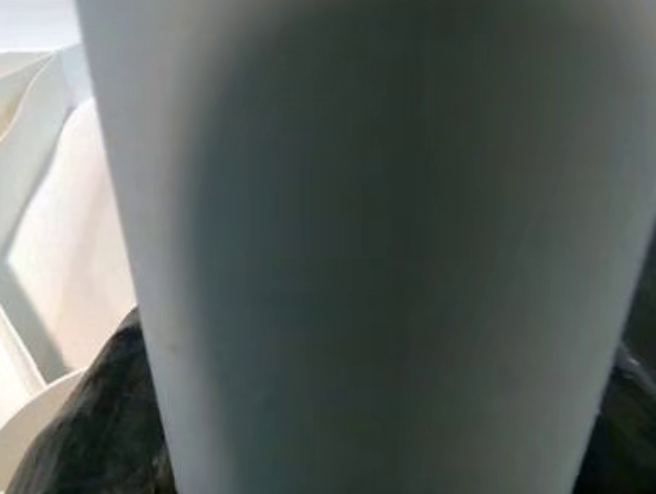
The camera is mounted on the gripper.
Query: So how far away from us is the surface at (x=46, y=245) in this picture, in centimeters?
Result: 25.3
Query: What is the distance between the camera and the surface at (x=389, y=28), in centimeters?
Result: 4.6
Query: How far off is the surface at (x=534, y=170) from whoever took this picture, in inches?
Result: 2.0
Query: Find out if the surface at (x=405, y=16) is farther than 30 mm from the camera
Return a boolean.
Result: true
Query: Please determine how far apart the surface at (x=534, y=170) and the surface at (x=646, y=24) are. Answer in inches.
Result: 0.5
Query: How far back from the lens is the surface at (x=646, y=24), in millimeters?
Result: 49
